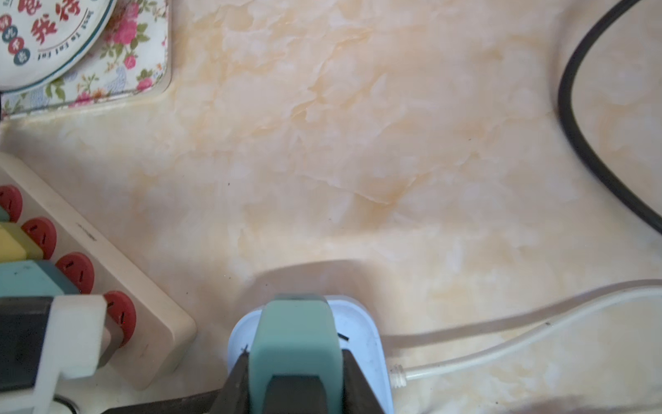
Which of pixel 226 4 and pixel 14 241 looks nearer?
pixel 14 241

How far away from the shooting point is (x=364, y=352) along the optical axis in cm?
16.8

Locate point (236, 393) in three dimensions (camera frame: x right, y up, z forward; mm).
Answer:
(-25, -46, 71)

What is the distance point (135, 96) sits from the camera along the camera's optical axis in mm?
234

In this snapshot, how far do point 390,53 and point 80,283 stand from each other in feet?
0.933

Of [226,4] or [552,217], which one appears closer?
[552,217]

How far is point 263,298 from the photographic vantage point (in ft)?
0.667

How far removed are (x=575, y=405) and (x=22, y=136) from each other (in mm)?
480

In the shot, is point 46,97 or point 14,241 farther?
point 46,97

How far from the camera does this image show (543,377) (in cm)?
19.1

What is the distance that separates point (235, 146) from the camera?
22.3 centimetres

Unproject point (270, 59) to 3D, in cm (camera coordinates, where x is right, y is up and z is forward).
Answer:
(-5.3, 11.7, 23.5)

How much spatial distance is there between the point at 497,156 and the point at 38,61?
0.408 metres

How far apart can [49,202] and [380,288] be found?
26.9 centimetres

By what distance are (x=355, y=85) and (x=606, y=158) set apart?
17.5cm

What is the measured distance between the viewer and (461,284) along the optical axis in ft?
0.658

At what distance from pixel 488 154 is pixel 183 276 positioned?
244mm

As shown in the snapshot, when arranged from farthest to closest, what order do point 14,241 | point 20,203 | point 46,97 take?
point 46,97 > point 20,203 > point 14,241

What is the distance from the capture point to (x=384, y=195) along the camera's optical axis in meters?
0.212

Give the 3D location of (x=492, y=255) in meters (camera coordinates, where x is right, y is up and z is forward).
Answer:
(0.107, -0.031, 0.203)

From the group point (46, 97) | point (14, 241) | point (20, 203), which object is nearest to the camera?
point (14, 241)

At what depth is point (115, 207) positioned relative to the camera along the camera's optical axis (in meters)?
0.219

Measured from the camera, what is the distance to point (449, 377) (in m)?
0.192
